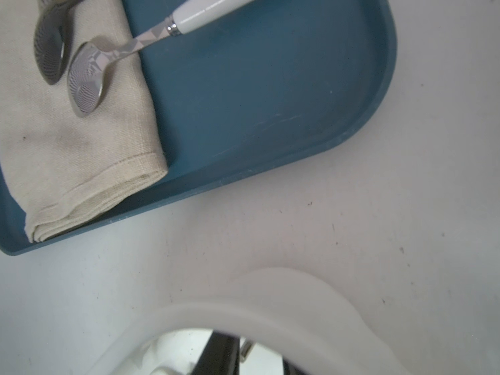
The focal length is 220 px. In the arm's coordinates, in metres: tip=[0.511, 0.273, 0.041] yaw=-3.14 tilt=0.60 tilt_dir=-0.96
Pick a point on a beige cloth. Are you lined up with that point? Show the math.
Beige cloth: at (75, 163)
Going straight down, the gripper lands at: (264, 286)
Error right in the picture ≈ -0.108 m
Error up in the picture ≈ 0.060 m
Picture right, in the arm's axes = (cos(yaw), sin(yaw)) = (cos(-3.14), sin(-3.14)) = (-1.000, -0.002)
Picture up, in the arm's axes = (-sin(yaw), cos(yaw)) = (0.002, -1.000)
Move = error right × picture right + error up × picture up = -0.108 × (-1.000, -0.002) + 0.060 × (0.002, -1.000) = (0.108, -0.060) m
Target = tip + move = (0.511, 0.273) + (0.108, -0.060) = (0.619, 0.213) m
Length of the move = √(0.108² + (-0.060)²) = 0.124 m
Lined up (within 0.02 m)? 0.124 ≥ 0.02, so no
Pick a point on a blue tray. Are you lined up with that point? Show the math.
Blue tray: at (271, 84)
Going straight down, the gripper lands at: (264, 286)
Error right in the picture ≈ 0.004 m
Error up in the picture ≈ 0.095 m
Picture right, in the arm's axes = (cos(yaw), sin(yaw)) = (cos(-3.14), sin(-3.14)) = (-1.000, -0.002)
Picture up, in the arm's axes = (-sin(yaw), cos(yaw)) = (0.002, -1.000)
Move = error right × picture right + error up × picture up = 0.004 × (-1.000, -0.002) + 0.095 × (0.002, -1.000) = (-0.004, -0.095) m
Target = tip + move = (0.511, 0.273) + (-0.004, -0.095) = (0.507, 0.178) m
Length of the move = √((-0.004)² + (-0.095)²) = 0.095 m
Lined up (within 0.02 m)? 0.095 ≥ 0.02, so no
